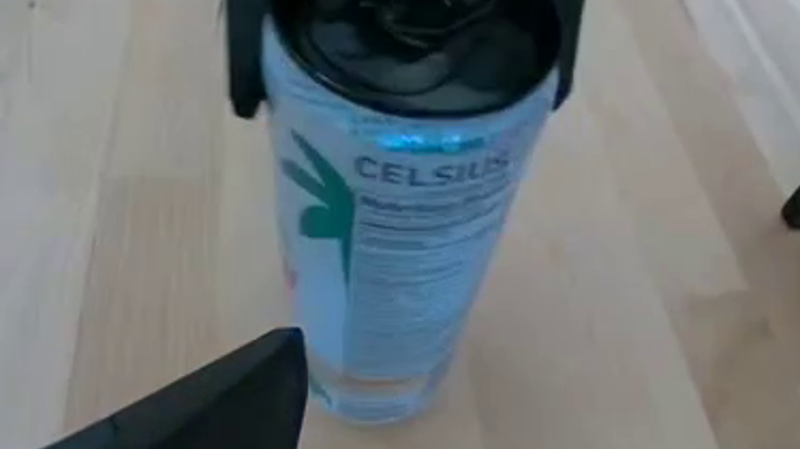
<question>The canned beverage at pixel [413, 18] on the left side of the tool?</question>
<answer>yes</answer>
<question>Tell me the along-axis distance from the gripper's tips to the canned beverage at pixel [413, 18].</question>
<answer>roughly 1.5 inches</answer>
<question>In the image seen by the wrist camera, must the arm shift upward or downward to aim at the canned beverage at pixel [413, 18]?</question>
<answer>up</answer>
